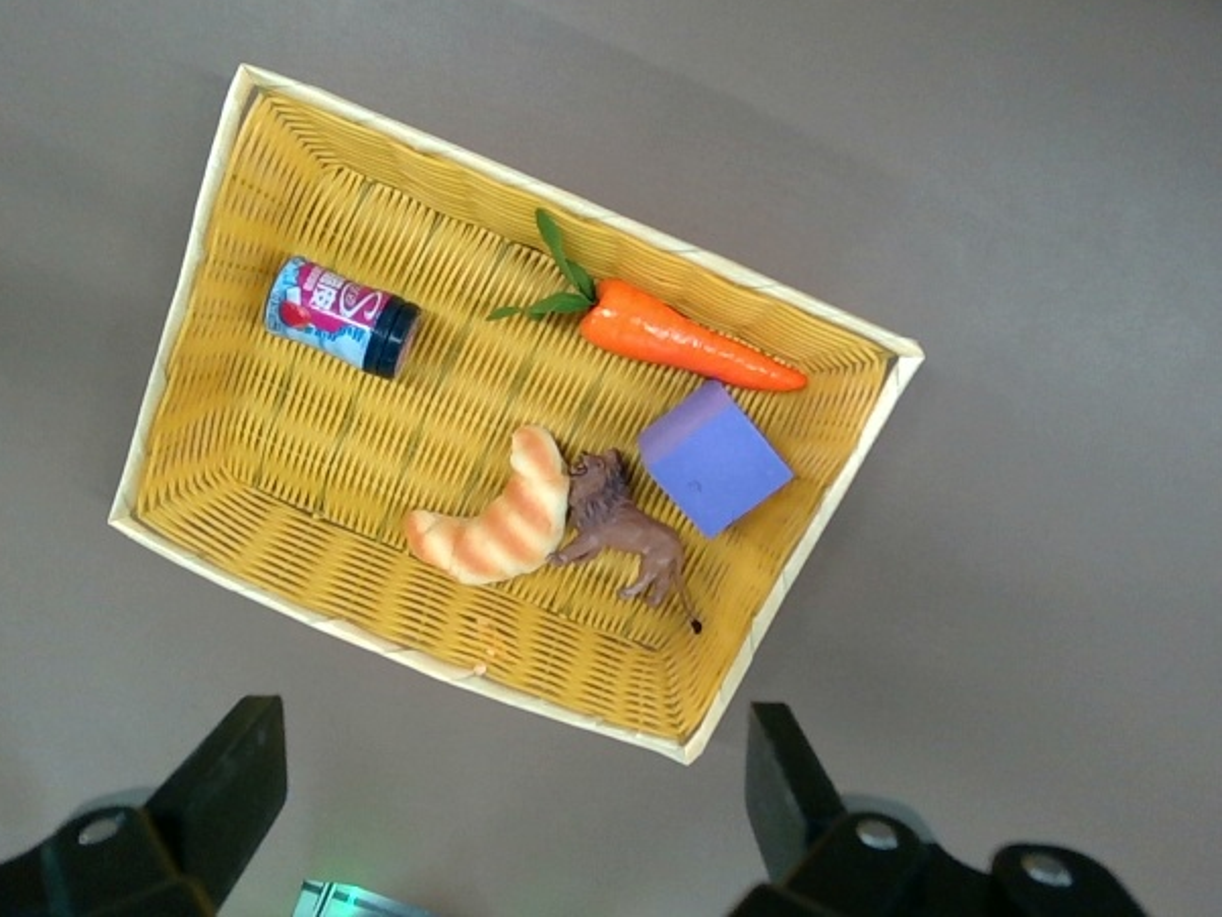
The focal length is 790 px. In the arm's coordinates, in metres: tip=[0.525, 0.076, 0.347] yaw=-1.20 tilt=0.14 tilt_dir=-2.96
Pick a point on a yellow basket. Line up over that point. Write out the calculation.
Yellow basket: pixel (279, 460)
Where the gripper would land: (567, 393)
Gap right in the picture ~ -0.188 m
Gap up in the picture ~ -0.045 m
Picture right, in the arm's axes = (cos(yaw), sin(yaw)) = (cos(-1.20), sin(-1.20)) = (0.362, -0.932)
Picture up, in the arm's axes = (-sin(yaw), cos(yaw)) = (0.932, 0.362)
Move = gap right * picture right + gap up * picture up = -0.188 * (0.362, -0.932) + (-0.045) * (0.932, 0.362) = (-0.110, 0.159) m
Goal = tip + move = (0.525, 0.076) + (-0.110, 0.159) = (0.415, 0.235) m
Length of the move = sqrt((-0.110)**2 + 0.159**2) = 0.193 m
Already lined up (within 0.02 m)? 0.193 >= 0.02, so no
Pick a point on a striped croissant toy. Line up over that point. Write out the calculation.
Striped croissant toy: pixel (505, 541)
Where the gripper would land: (567, 393)
Gap right in the picture ~ -0.038 m
Gap up in the picture ~ -0.086 m
Picture right, in the arm's axes = (cos(yaw), sin(yaw)) = (cos(-1.20), sin(-1.20)) = (0.362, -0.932)
Picture up, in the arm's axes = (-sin(yaw), cos(yaw)) = (0.932, 0.362)
Move = gap right * picture right + gap up * picture up = -0.038 * (0.362, -0.932) + (-0.086) * (0.932, 0.362) = (-0.094, 0.004) m
Goal = tip + move = (0.525, 0.076) + (-0.094, 0.004) = (0.431, 0.080) m
Length of the move = sqrt((-0.094)**2 + 0.004**2) = 0.094 m
Already lined up (within 0.02 m)? 0.094 >= 0.02, so no
